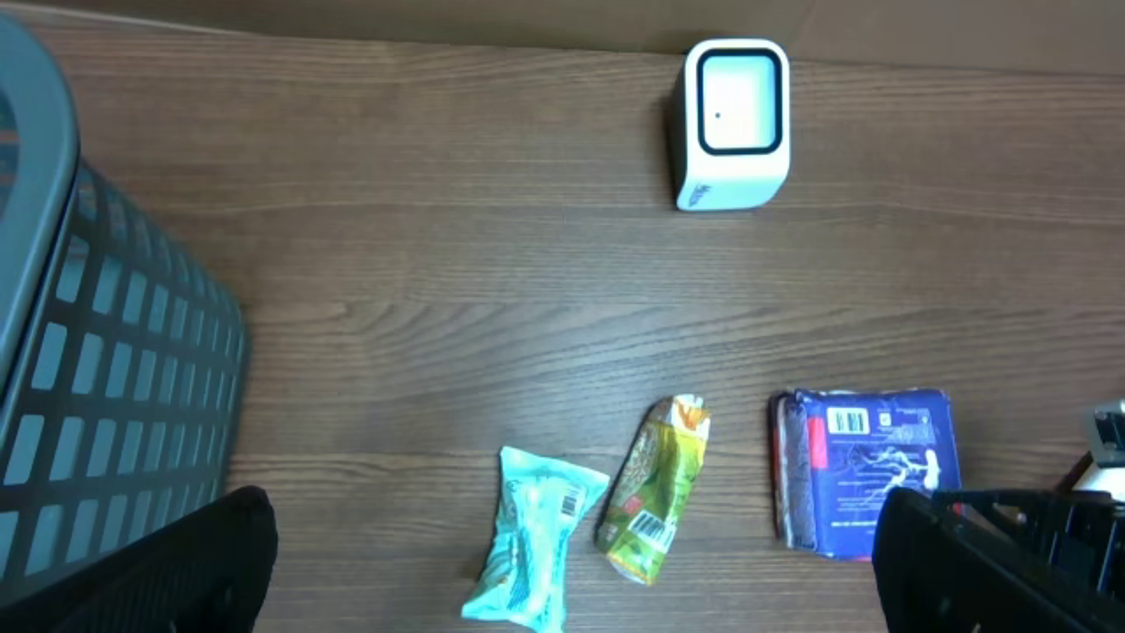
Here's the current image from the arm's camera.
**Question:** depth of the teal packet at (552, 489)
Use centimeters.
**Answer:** 43.1 centimeters

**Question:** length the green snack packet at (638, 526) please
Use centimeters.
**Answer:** 13.5 centimeters

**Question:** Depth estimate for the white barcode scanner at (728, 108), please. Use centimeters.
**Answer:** 46.6 centimeters

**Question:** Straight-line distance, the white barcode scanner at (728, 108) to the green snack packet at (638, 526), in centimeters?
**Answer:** 33.6 centimeters

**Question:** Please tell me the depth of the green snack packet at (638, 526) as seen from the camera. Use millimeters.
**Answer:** 405 millimeters

